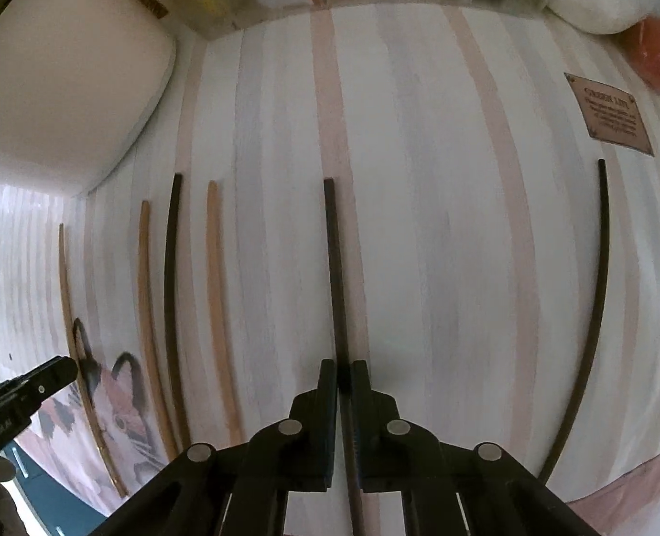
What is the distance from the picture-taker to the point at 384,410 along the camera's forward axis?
8.2 cm

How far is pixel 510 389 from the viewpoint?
109mm

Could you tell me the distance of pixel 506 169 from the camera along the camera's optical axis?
111 mm

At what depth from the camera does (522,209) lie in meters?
0.11

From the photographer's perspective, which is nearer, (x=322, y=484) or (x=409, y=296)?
(x=322, y=484)

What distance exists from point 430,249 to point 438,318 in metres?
0.03

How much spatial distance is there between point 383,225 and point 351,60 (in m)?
0.09

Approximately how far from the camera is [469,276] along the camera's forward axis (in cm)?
11.5

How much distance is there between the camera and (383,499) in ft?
0.38

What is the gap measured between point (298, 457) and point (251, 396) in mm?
79

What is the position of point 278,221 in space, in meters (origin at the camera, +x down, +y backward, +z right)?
(-0.021, -0.132, -0.024)

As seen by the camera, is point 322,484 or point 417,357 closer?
point 322,484

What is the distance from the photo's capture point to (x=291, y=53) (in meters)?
0.13

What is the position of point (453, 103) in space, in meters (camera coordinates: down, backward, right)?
(-0.081, -0.116, 0.058)

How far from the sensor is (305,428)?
0.07 m

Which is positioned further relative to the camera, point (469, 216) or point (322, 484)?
point (469, 216)

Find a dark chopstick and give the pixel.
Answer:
(333,266)

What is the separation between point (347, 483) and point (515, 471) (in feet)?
0.33
